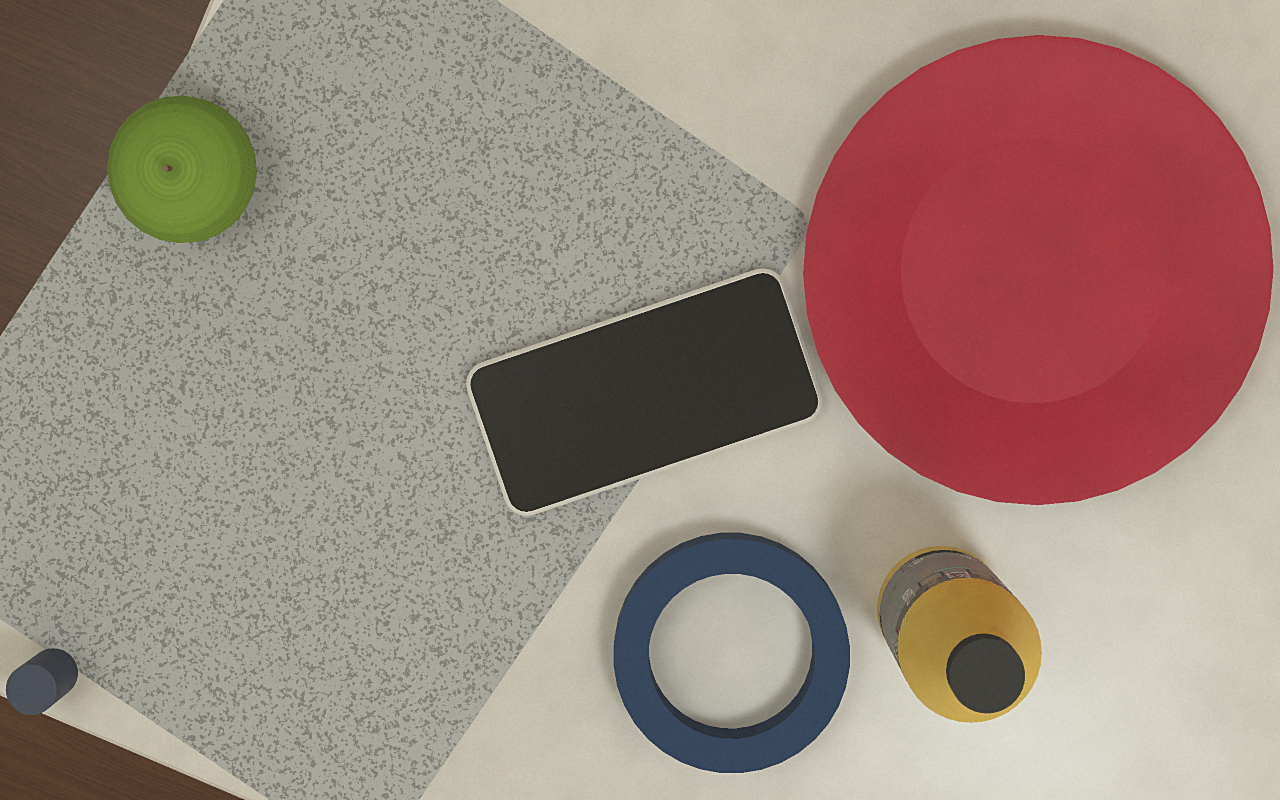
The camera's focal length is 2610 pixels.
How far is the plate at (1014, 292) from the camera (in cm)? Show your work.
True size ≈ 21.1 cm
Opposite edges: (871, 436), (1204, 103)
Apparent size = √((1204 − 871)² + (436 − 103)²) = 471 px
Depth = focal length × true size / apparent size = 2610 × 21.1 / 471 = 116.9 cm
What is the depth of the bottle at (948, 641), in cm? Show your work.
True size ≈ 5.6 cm
Opposite edges: (906, 679), (1007, 589)
Apparent size = √((1007 − 906)² + (679 − 589)²) = 135 px
Depth = focal length × true size / apparent size = 2610 × 5.6 / 135 = 108.3 cm
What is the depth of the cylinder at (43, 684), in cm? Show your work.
True size ≈ 2.2 cm
Opposite edges: (27, 662), (56, 701)
Apparent size = √((56 − 27)² + (701 − 662)²) = 49 px
Depth = focal length × true size / apparent size = 2610 × 2.2 / 49 = 117.2 cm
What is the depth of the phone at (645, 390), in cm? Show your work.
True size ≈ 15.3 cm
Opposite edges: (486, 445), (802, 338)
Apparent size = √((802 − 486)² + (445 − 338)²) = 334 px
Depth = focal length × true size / apparent size = 2610 × 15.3 / 334 = 119.6 cm
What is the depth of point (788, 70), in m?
1.192
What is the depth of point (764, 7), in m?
1.190
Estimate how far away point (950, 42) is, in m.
1.191
